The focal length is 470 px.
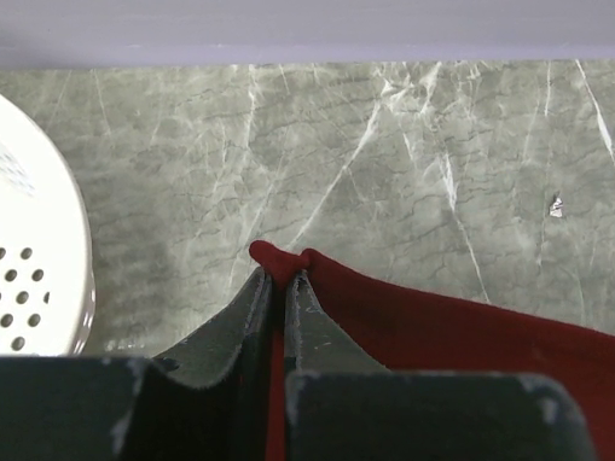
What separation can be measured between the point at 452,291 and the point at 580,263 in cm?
7.3

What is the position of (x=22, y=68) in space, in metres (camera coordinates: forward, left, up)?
(0.248, 0.153, 0.087)

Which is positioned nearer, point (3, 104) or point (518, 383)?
point (518, 383)

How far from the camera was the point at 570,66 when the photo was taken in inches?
10.97

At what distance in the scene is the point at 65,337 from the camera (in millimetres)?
139

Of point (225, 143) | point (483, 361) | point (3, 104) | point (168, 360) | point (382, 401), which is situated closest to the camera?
point (382, 401)

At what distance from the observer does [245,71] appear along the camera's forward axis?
0.259 metres

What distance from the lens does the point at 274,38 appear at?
0.849 feet

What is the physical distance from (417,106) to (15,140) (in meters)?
0.197

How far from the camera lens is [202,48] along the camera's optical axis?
25.9 centimetres

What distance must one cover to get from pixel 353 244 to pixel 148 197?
107 millimetres

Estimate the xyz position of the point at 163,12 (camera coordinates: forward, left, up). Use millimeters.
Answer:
(239, 74, 112)

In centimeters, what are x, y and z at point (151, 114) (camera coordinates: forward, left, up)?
(24.9, 8.3, 6.2)

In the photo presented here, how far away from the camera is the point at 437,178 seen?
25.4cm

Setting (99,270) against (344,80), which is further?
(344,80)

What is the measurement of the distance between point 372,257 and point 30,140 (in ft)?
0.519

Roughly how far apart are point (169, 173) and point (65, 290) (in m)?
0.111

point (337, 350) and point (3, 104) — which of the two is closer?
point (337, 350)

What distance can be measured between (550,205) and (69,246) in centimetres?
23.4

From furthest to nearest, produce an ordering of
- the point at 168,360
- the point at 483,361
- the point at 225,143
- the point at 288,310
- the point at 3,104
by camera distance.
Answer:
the point at 225,143, the point at 483,361, the point at 3,104, the point at 288,310, the point at 168,360

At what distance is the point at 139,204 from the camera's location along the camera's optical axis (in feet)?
0.777

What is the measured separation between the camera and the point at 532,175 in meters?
0.259

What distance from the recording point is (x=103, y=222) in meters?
0.233
